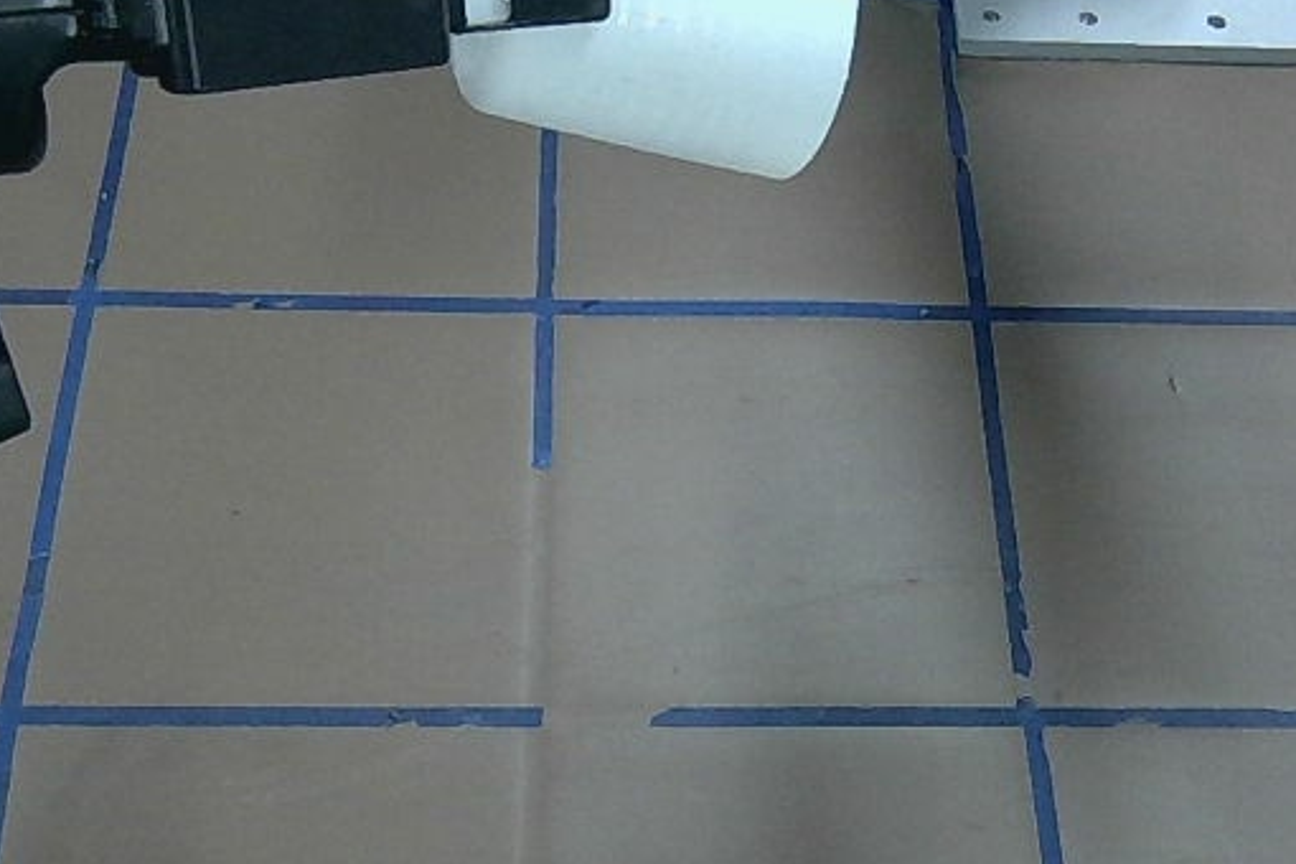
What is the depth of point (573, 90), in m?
0.42
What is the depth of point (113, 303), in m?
0.96
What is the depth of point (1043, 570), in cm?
90.3
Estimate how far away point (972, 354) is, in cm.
96.6
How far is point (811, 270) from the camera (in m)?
0.99
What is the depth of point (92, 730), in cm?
83.7
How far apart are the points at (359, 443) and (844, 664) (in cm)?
27.6
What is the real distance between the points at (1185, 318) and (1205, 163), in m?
0.12
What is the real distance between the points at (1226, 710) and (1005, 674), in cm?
10.9
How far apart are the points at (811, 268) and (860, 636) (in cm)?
22.7
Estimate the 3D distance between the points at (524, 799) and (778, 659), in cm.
14.1
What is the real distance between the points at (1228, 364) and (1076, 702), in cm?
22.7
